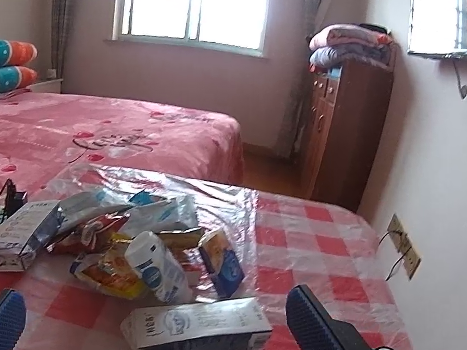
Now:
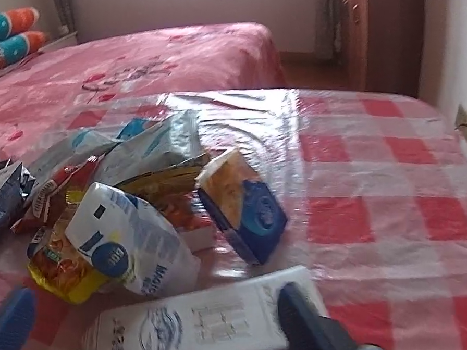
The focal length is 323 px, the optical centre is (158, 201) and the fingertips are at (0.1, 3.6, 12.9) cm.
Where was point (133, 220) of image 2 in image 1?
[164, 258]
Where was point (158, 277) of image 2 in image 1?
[173, 292]
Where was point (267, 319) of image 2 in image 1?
[237, 319]
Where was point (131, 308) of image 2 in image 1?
[156, 308]
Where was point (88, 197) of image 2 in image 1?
[144, 239]
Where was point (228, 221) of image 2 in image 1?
[213, 269]
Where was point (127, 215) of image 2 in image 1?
[162, 254]
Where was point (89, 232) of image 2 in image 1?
[145, 258]
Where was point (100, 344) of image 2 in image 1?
[137, 325]
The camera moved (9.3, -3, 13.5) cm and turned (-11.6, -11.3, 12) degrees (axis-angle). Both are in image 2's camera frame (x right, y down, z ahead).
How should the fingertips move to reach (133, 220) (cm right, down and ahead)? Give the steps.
Match in image 1: (164, 258)
Lens distortion: small
Corrected for the turn = (164, 258) rotated by (11.6, 11.3, -12) degrees = (233, 184)
Parallax in x = 233 - 133 = 100 px
Pixels from centre = 233 - 158 = 75 px
Depth = (focal length * move right - pixels from centre * move ahead) / parallax = (323 * 9.3 - 75 * 13.5) / 100 = (3003.9 - 1012.5) / 100 = 1991.4 / 100 = 19.9 cm
Right of the camera = (x - centre x) * depth / focal length = (133 - 158) * 19.9 / 323 = -1.5 cm
Down from the camera = (y - centre y) * depth / focal length = (220 - 201) * 19.9 / 323 = 1.2 cm
From the fingertips = (right, down, depth) - fingertips = (-1.5, 1.2, 19.9) - (0.1, 3.6, 12.9) = (-1.6, -2.4, 7.0) cm
If I closed now, would that point be between the fingertips? no
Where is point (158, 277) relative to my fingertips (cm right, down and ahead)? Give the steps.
Match in image 1: (173, 292)
Lens distortion: small
Corrected for the turn = (173, 292) rotated by (11.6, 11.3, -12) degrees = (248, 215)
Parallax in x = 248 - 158 = 90 px
Pixels from centre = 248 - 158 = 90 px
Depth = (focal length * move right - pixels from centre * move ahead) / parallax = (323 * 9.3 - 90 * 13.5) / 90 = (3003.9 - 1215) / 90 = 1788.9 / 90 = 19.9 cm
Right of the camera = (x - centre x) * depth / focal length = (158 - 158) * 19.9 / 323 = 0.0 cm
Down from the camera = (y - centre y) * depth / focal length = (277 - 201) * 19.9 / 323 = 4.7 cm
From the fingertips = (right, down, depth) - fingertips = (0.0, 4.7, 19.9) - (0.1, 3.6, 12.9) = (-0.1, 1.1, 7.0) cm
If I closed now, would that point be between the fingertips? no
